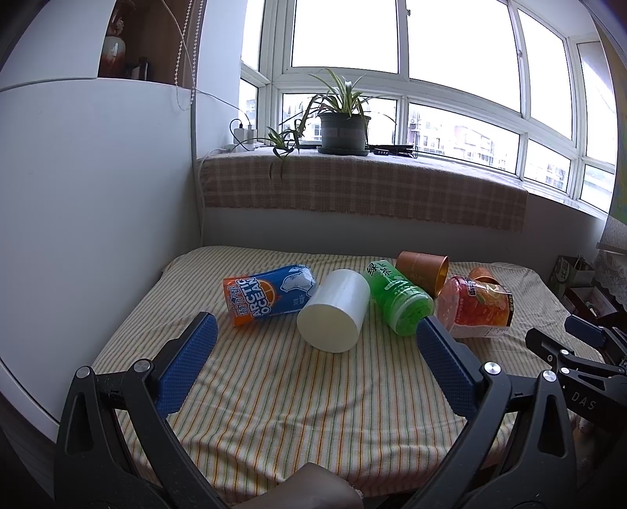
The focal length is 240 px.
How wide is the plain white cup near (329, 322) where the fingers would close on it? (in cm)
6.4
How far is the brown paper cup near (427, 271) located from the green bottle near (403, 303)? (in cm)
11.5
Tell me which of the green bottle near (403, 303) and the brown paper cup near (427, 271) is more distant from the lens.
brown paper cup
